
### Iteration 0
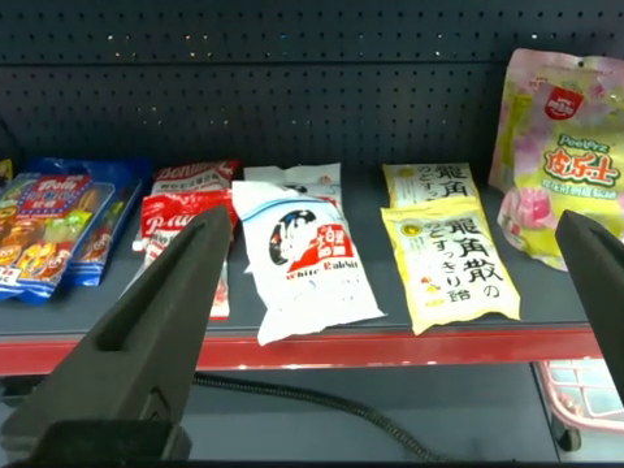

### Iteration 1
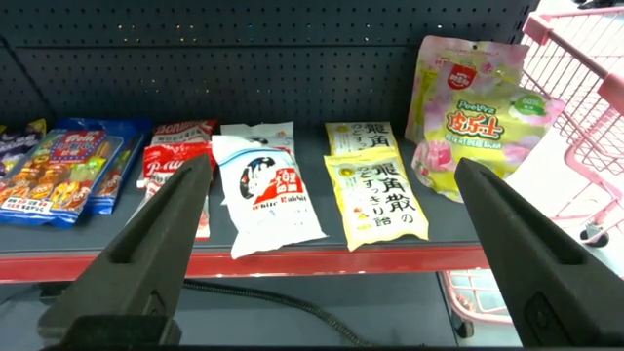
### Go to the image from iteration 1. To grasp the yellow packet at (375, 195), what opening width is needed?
Around 11.7 cm.

